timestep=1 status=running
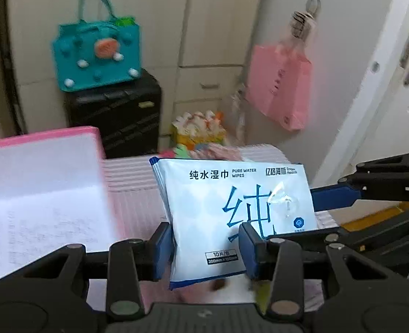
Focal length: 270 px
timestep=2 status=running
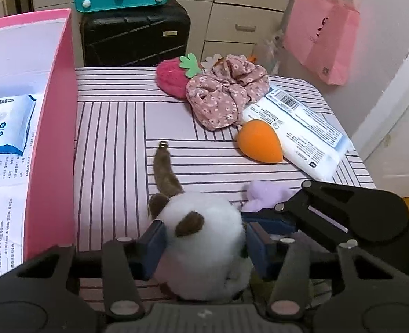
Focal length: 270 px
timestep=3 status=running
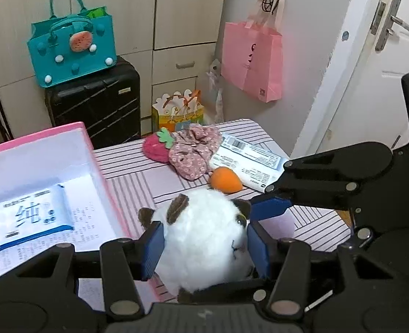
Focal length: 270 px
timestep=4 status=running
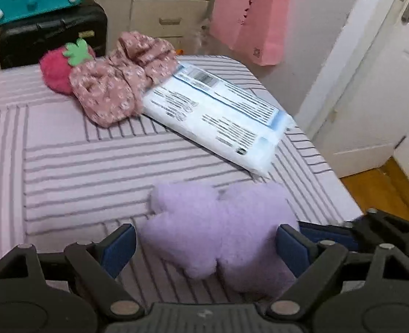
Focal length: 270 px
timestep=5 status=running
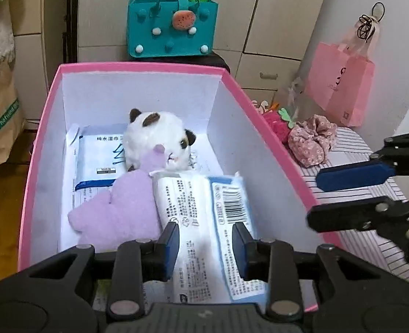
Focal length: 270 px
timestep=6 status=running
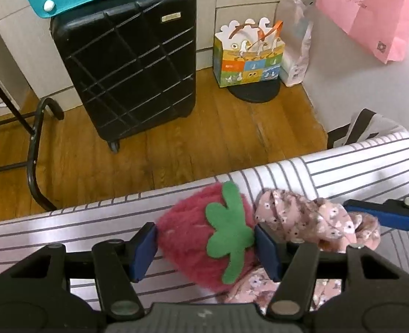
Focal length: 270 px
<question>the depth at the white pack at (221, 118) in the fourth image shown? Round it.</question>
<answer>0.24 meters</answer>
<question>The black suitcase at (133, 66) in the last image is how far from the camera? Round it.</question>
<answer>0.66 meters</answer>
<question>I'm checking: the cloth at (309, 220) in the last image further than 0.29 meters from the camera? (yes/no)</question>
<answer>no</answer>
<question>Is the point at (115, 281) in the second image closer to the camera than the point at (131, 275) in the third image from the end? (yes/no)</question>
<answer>yes</answer>
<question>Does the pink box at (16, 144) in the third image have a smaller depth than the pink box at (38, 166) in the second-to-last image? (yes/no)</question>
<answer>no</answer>
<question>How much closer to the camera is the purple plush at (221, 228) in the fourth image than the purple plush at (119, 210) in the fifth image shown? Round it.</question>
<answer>0.07 meters</answer>
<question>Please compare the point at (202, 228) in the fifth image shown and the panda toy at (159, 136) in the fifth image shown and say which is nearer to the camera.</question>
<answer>the point at (202, 228) in the fifth image shown</answer>
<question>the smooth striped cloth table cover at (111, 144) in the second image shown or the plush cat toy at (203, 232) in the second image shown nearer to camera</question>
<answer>the plush cat toy</answer>
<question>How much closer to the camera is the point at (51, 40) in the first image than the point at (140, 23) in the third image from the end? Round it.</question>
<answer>0.15 meters</answer>
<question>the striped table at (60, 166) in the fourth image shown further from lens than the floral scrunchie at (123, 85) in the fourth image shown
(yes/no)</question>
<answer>no</answer>
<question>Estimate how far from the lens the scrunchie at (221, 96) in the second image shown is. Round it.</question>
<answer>0.30 meters</answer>
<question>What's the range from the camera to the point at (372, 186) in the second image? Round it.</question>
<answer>0.31 meters</answer>
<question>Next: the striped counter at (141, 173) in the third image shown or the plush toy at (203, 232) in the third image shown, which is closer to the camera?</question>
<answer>the plush toy</answer>
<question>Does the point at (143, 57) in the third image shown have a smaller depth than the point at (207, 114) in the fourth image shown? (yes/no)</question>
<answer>no</answer>
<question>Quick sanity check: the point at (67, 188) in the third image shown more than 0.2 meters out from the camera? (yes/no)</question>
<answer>yes</answer>
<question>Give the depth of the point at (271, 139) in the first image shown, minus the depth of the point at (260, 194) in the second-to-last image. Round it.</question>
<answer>0.93 meters</answer>
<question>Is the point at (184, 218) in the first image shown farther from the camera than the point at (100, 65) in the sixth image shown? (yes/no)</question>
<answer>no</answer>
